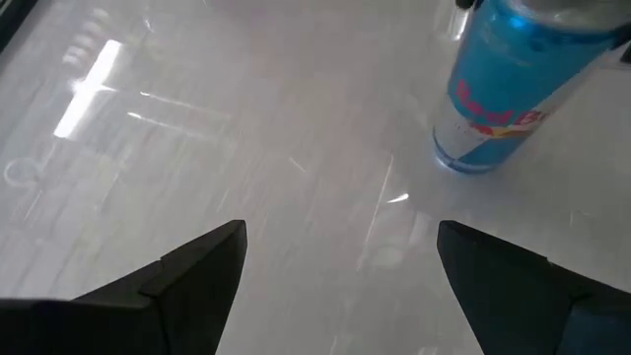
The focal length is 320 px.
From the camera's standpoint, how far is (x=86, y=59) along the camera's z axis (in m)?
0.31

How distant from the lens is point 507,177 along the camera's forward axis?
21.6cm

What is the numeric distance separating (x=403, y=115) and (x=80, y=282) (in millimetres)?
275

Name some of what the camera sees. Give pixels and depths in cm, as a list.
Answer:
- blue can [513, 84]: 13.5 cm

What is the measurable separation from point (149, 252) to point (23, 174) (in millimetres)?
151

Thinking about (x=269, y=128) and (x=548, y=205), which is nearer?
(x=548, y=205)

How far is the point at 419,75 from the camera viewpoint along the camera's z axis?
0.25 m

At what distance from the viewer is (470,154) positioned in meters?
0.19

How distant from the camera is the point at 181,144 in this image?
26.3 centimetres

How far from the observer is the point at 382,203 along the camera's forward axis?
0.22 meters

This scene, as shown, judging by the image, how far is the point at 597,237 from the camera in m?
0.20

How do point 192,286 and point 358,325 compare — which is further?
point 358,325

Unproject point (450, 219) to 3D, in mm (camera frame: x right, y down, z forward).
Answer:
(89, 26, 213)

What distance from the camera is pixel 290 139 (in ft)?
0.82

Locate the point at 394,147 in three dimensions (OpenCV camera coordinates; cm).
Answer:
(5.7, -2.4, 23.5)

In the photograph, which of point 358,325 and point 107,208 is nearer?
point 358,325

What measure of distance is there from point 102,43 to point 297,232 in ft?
0.91

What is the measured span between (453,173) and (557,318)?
0.564ft
